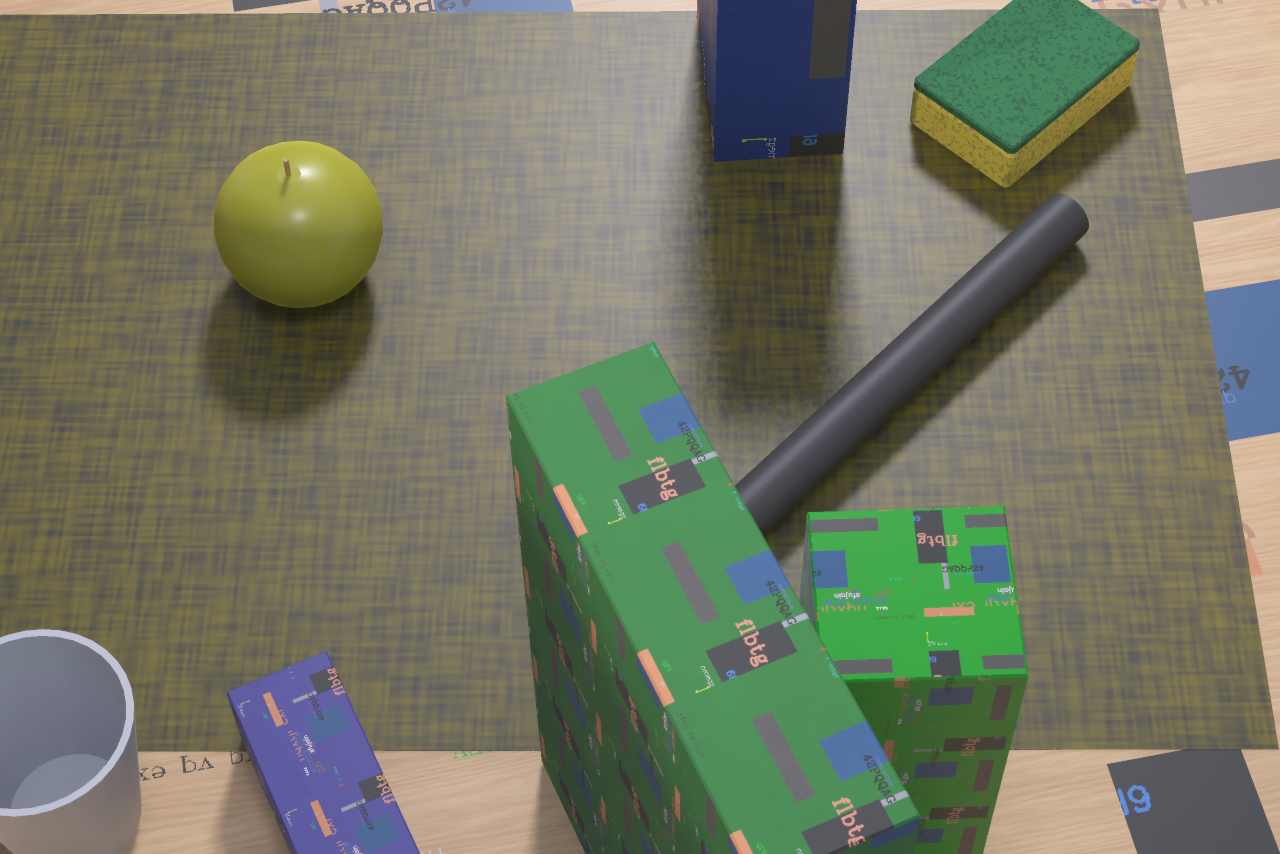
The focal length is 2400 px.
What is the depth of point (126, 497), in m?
1.088
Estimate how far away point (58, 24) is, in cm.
125.5
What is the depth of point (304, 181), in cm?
109.9
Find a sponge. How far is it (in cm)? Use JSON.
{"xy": [1023, 84], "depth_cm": 118.1}
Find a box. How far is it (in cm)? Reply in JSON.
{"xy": [925, 651], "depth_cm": 80.3}
